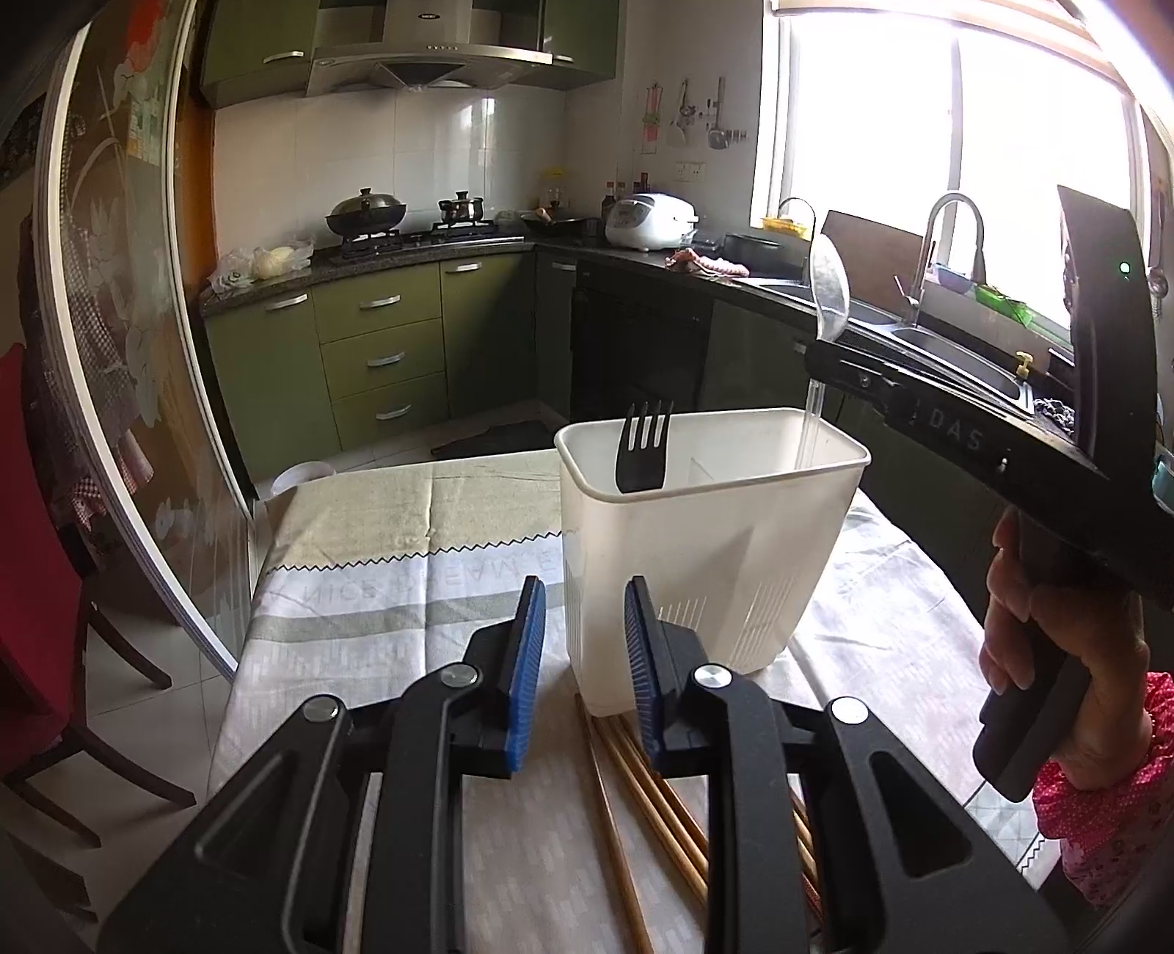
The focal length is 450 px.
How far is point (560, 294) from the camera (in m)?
1.575
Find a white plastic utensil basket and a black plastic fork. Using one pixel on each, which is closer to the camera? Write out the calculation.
White plastic utensil basket: pixel (731, 544), depth ≈ 17.7 cm
Black plastic fork: pixel (642, 448), depth ≈ 21.0 cm
Comparison: 17.7 < 21.0
Closer to the camera: white plastic utensil basket
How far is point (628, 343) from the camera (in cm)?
136.0
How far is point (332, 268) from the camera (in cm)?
123.5
